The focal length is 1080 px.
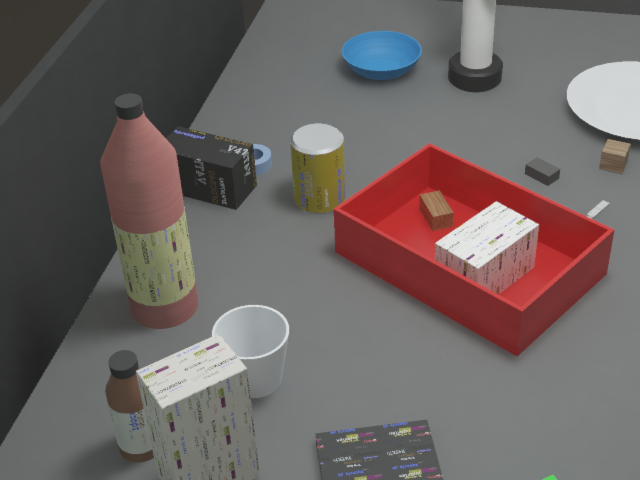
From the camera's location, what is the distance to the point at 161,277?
4.310 ft

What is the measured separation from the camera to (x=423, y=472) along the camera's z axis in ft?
3.809

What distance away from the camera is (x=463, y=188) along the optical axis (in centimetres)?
151.9

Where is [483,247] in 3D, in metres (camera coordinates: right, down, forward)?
(0.204, 0.009, 1.346)

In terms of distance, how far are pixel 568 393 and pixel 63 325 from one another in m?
0.701

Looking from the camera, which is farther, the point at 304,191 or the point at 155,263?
the point at 304,191

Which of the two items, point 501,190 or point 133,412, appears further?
point 501,190

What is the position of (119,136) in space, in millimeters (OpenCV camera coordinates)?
(-225, -116, 1213)

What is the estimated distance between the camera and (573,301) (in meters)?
1.366

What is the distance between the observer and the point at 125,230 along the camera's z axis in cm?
127.2

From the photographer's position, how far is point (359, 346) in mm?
1329

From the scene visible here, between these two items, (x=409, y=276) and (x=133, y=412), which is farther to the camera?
(x=409, y=276)

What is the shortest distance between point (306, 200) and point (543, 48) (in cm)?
60.3

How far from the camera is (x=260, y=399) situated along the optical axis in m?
1.268

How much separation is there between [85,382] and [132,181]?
0.855 ft

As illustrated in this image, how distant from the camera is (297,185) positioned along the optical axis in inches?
59.75

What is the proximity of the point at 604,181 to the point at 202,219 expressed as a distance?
584 mm
